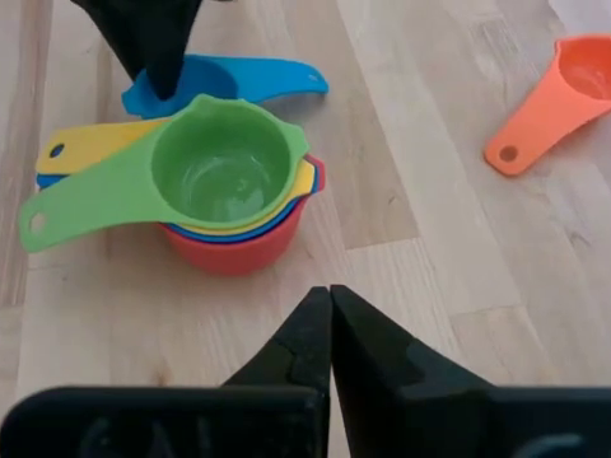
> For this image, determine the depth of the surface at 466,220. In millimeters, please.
Estimated at 264 mm.
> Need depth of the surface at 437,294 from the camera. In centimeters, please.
That's 24.1 cm.
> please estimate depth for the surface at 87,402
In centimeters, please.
Its depth is about 3.4 cm.
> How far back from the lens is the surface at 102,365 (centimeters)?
Close to 20.9 cm.
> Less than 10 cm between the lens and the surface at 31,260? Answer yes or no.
No
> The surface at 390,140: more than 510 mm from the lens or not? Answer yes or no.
No
